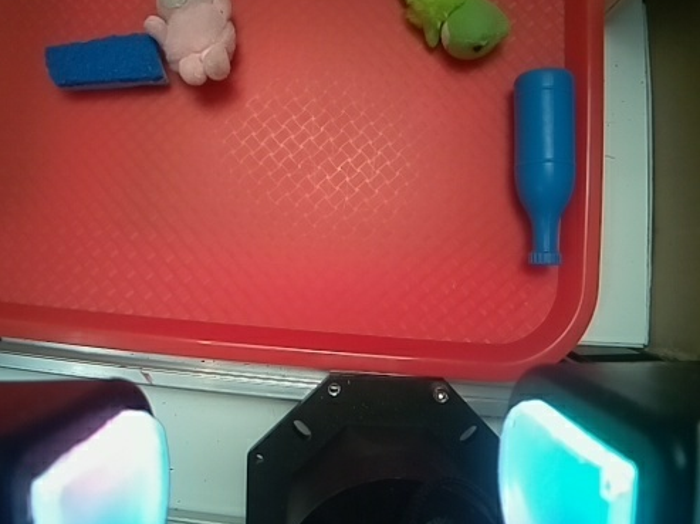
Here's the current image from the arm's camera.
green plush (x, y) ... (x=452, y=16)
Distance (the pink rabbit seen at (x=192, y=16), pixel (x=401, y=384)) (centimetres) ... 24
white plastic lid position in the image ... white plastic lid not visible
est. distance the bottle seen at (x=543, y=156) to pixel (x=17, y=206) (centimetres) ... 32
